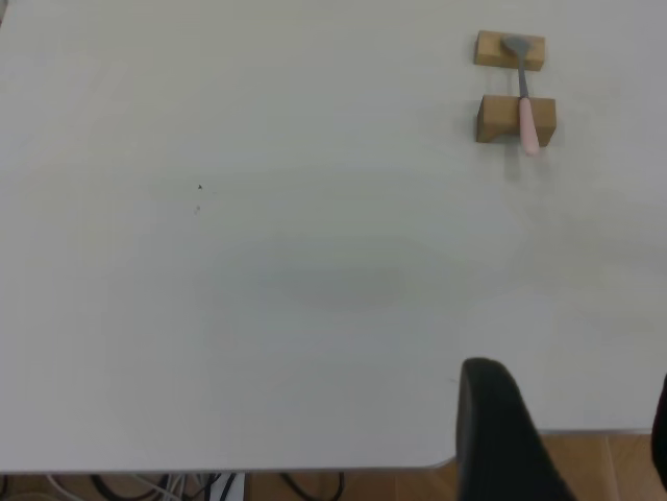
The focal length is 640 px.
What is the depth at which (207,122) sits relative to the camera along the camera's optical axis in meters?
0.581

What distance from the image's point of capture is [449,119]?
0.580 metres

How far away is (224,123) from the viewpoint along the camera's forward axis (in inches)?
22.85

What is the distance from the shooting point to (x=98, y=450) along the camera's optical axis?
458 mm

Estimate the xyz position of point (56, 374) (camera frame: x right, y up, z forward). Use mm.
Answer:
(-212, -87, 482)

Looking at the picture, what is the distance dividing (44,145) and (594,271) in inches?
18.96

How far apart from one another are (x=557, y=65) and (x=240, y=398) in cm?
41.9

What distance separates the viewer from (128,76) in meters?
0.605

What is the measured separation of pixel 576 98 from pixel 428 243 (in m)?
0.205

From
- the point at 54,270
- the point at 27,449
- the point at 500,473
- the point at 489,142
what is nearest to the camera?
the point at 500,473

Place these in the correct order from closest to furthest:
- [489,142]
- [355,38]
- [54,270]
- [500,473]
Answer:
[500,473]
[54,270]
[489,142]
[355,38]

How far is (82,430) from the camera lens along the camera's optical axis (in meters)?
0.464

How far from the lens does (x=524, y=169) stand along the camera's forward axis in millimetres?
556

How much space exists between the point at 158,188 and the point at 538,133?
0.327 metres

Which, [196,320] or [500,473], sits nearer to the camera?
[500,473]

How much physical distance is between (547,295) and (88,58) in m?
0.473

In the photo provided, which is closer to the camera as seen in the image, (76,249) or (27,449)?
(27,449)

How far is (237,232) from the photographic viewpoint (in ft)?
1.745

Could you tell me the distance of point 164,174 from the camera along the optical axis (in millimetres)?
558

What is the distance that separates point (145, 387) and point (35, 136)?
0.261 metres

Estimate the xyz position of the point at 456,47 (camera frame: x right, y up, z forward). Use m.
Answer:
(0.112, 0.202, 0.616)

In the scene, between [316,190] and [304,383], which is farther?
[316,190]

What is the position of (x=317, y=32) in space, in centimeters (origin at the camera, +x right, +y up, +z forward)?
(-2.3, 22.0, 62.6)
